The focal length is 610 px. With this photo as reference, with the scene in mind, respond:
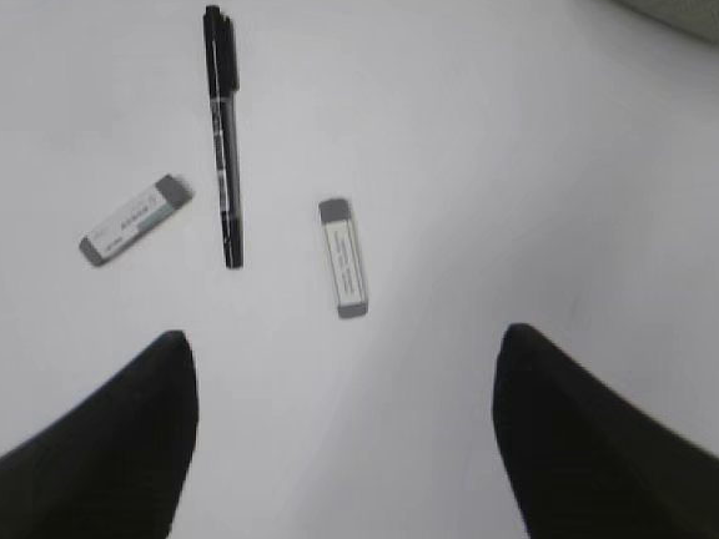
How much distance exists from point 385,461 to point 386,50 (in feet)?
0.713

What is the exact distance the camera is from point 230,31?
1.027 ft

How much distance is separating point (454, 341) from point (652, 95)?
163 millimetres

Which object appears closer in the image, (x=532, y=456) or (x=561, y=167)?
(x=532, y=456)

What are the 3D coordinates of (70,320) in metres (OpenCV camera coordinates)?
(-0.154, 0.027, 0.328)

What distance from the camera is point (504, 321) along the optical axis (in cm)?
32.7

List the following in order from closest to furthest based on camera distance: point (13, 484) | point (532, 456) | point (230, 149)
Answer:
1. point (13, 484)
2. point (532, 456)
3. point (230, 149)

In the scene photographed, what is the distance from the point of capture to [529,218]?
323mm

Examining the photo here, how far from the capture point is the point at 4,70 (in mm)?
317

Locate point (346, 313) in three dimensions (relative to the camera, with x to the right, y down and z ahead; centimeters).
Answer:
(-0.7, 2.3, 32.3)

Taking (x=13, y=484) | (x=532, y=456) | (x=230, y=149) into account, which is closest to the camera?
(x=13, y=484)

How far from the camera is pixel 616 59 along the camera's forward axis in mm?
317

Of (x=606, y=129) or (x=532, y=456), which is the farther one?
(x=606, y=129)

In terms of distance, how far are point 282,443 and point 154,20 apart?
0.764 feet

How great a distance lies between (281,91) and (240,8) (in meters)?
0.048

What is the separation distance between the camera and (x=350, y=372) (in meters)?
0.330

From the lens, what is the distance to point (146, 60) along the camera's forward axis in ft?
1.040

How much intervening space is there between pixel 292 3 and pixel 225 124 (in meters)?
0.073

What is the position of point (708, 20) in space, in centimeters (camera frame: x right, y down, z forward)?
(15.9, -11.4, 27.9)

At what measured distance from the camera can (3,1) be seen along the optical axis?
0.315 m

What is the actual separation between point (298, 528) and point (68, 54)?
27.9cm

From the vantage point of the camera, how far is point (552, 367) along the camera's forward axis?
10.1 centimetres

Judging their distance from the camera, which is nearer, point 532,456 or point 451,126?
point 532,456
